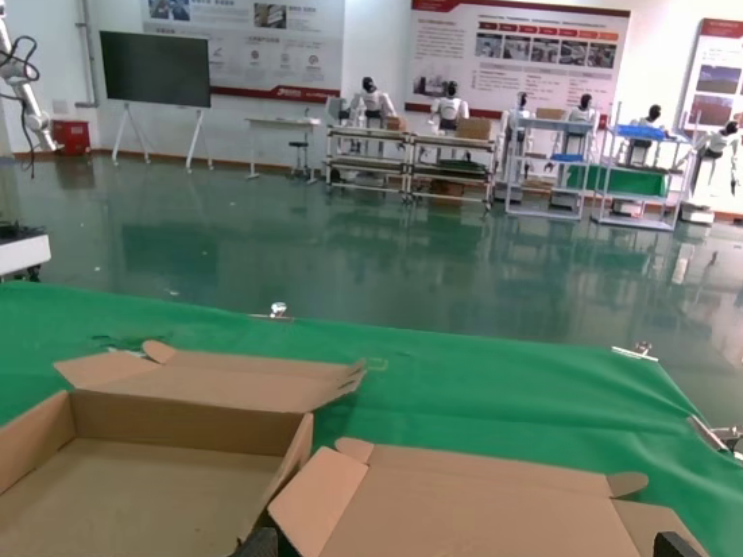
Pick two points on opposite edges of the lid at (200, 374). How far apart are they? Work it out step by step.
Physical size ≈ 30.8 cm
Endpoints: (61, 361), (354, 390)
Apparent size = sqrt((354 - 61)^2 + (390 - 361)^2) = 294 px
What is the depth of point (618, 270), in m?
4.200
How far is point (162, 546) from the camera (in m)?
0.385
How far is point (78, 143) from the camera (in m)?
5.944
